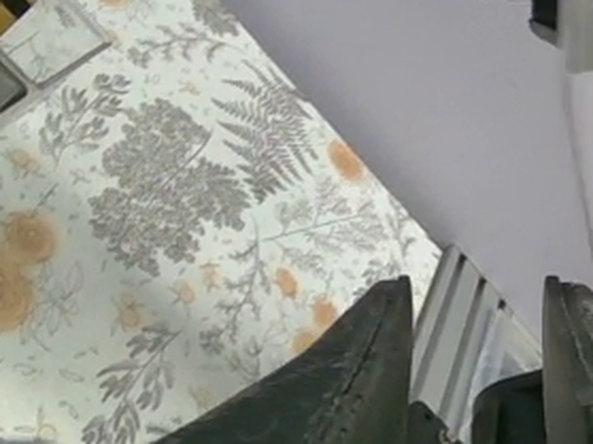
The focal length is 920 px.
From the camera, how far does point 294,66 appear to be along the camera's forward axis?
2.651 ft

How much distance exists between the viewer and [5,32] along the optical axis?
1.931 feet

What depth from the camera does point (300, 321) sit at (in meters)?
0.64

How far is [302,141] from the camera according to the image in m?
0.76

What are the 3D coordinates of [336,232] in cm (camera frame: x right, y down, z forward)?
(3.5, 0.8, 72.8)

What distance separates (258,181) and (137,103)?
0.10 meters

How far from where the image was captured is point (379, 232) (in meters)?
0.77

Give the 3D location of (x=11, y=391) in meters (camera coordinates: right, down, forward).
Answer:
(-0.128, 0.079, 0.467)

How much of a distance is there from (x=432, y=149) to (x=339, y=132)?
0.09 metres

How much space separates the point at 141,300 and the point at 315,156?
0.834 feet

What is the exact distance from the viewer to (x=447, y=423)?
26.62 inches

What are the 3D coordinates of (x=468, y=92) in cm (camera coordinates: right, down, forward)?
(14.8, -11.1, 76.8)

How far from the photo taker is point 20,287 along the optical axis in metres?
0.50

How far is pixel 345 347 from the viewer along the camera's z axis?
11.1cm

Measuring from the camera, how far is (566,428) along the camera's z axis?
0.335 feet
